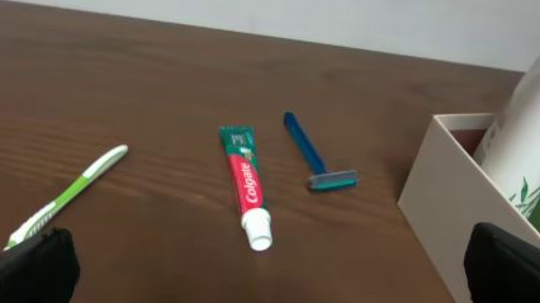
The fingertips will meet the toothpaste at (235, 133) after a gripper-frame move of 2.6 cm to the left, 12.7 cm down and 26.7 cm forward.
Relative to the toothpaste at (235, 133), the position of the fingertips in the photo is lower.
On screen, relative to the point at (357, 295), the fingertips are higher.
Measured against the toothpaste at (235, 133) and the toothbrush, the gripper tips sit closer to the toothbrush.
